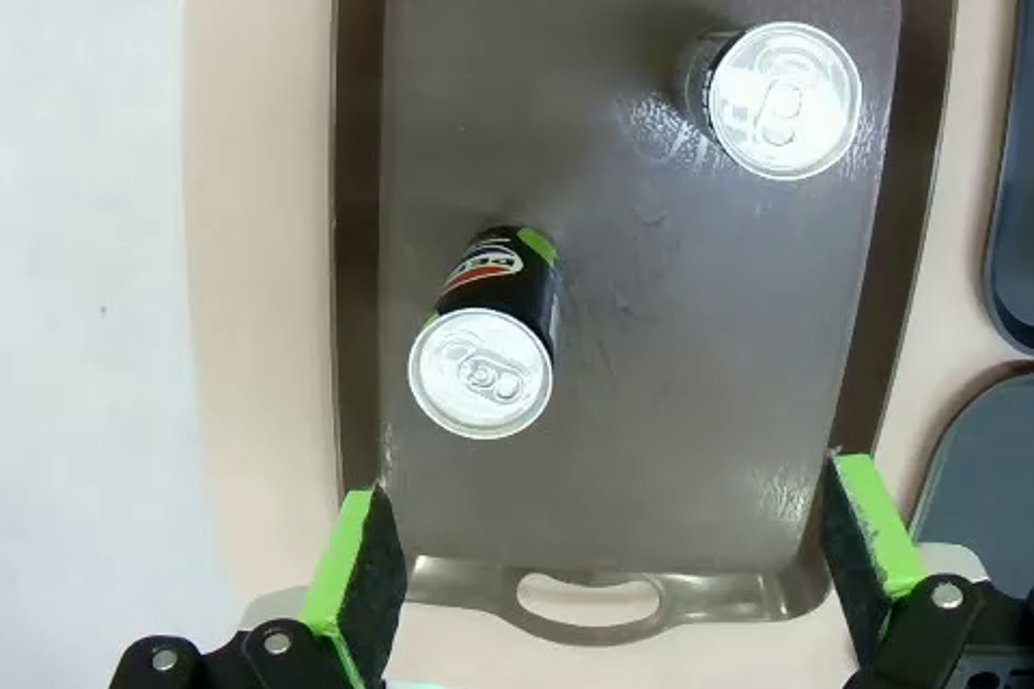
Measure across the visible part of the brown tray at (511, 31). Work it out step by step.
Physical span ≈ 28.5 cm
Opposite edges: (334, 249), (918, 249)
Apparent span = 918 − 334 = 584 px
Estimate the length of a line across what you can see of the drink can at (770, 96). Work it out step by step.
Physical span ≈ 5.0 cm
Opposite edges: (770, 24), (770, 177)
Apparent span = 177 − 24 = 153 px
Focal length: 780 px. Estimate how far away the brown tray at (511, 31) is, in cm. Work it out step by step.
Depth = focal length × physical span ÷ apparent span = 780 × 28.5 ÷ 584 = 38.1 cm
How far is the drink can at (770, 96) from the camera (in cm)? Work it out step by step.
Depth = focal length × physical span ÷ apparent span = 780 × 5.0 ÷ 153 = 25.5 cm
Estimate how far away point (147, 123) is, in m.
1.271
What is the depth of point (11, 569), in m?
1.648
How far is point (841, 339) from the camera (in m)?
0.390
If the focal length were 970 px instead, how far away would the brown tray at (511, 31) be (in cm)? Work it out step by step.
Depth = focal length × physical span ÷ apparent span = 970 × 28.5 ÷ 584 = 47.3 cm
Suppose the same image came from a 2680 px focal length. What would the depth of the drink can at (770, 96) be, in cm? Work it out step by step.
Depth = focal length × physical span ÷ apparent span = 2680 × 5.0 ÷ 153 = 87.6 cm
